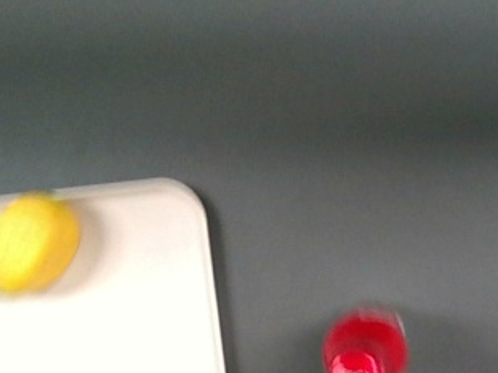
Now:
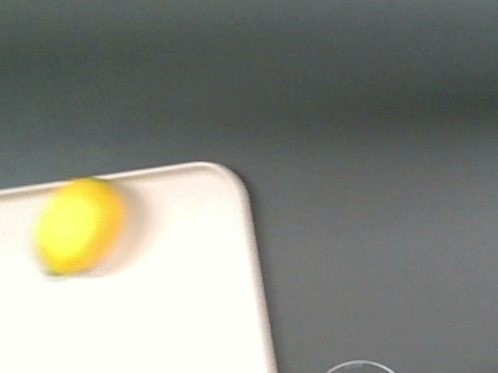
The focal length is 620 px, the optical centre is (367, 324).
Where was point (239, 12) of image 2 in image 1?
[209, 21]
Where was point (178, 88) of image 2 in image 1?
[142, 102]
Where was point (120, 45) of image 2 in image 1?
[84, 55]
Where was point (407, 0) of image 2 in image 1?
[390, 13]
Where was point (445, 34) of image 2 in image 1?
[430, 50]
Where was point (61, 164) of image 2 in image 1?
[18, 178]
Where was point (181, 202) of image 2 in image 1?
[141, 223]
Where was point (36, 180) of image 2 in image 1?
out of view
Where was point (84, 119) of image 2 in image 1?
[43, 131]
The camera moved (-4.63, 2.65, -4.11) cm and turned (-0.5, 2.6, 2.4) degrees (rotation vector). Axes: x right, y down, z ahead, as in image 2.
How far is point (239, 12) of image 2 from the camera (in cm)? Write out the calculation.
In image 1: (209, 21)
Lens distortion: small
Without the rotation = (209, 21) rotated by (0.5, -2.6, -2.4) degrees = (165, 18)
Disparity in x = 165 - 239 = -74 px
Pixels from centre = 165 - 367 = -202 px
Depth = (focal length * move right - pixels from centre * move ahead) / disparity = (620 * (-4.63) - (-202) * (-4.11)) / (-74) = (-2870.6 - 830.22) / (-74) = -3700.82 / (-74) = 50.0 cm
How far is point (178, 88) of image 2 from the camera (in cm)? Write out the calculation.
In image 1: (142, 102)
Lens distortion: small
Without the rotation = (142, 102) rotated by (0.5, -2.6, -2.4) degrees = (99, 102)
Disparity in x = 99 - 178 = -79 px
Pixels from centre = 99 - 367 = -268 px
Depth = (focal length * move right - pixels from centre * move ahead) / disparity = (620 * (-4.63) - (-268) * (-4.11)) / (-79) = (-2870.6 - 1101.48) / (-79) = -3972.08 / (-79) = 50.3 cm
